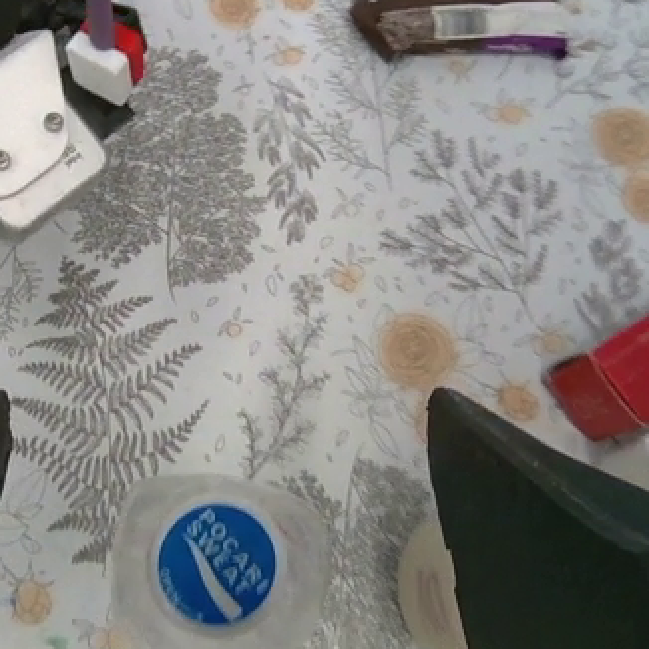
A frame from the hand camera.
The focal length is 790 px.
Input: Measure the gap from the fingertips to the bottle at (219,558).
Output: around 1.4 inches
